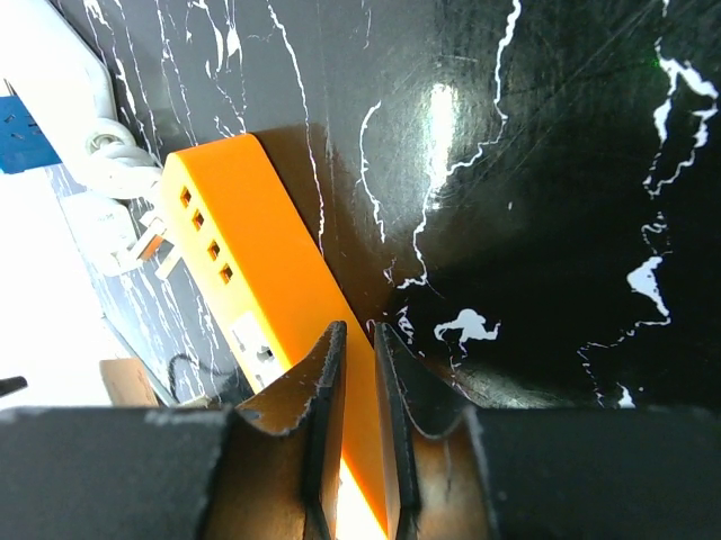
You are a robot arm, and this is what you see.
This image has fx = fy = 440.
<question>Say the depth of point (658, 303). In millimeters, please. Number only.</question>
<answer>83</answer>
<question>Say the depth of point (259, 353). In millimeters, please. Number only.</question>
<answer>162</answer>
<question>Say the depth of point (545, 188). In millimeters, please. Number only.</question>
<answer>91</answer>
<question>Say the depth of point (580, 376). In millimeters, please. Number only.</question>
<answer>102</answer>
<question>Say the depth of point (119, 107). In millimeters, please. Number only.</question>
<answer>263</answer>
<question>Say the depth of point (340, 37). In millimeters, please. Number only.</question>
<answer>116</answer>
